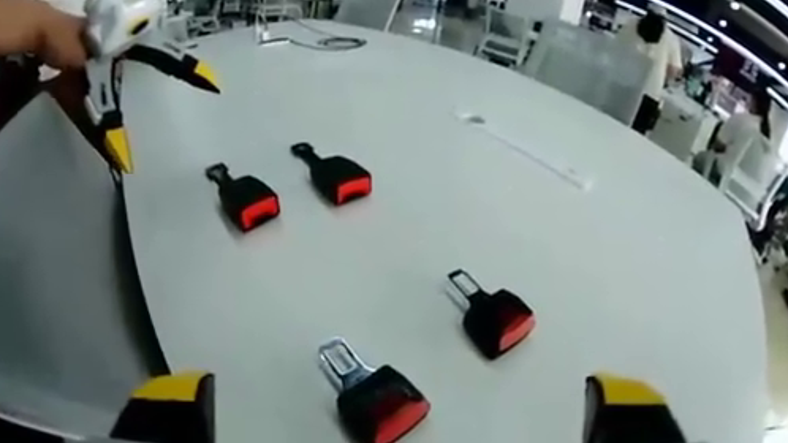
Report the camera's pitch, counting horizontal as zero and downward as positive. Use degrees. 40°
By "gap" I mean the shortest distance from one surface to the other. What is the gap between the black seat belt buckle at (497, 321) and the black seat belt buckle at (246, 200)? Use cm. 18.4 cm
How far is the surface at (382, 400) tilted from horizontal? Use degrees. 3°
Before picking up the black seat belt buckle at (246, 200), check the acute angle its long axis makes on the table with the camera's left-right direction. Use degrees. 40°
